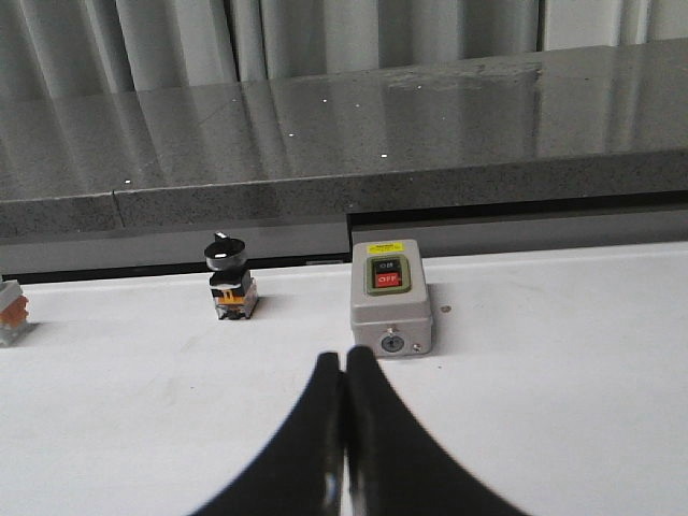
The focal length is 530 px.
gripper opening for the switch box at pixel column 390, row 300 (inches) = 2.2
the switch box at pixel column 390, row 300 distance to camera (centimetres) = 37.7
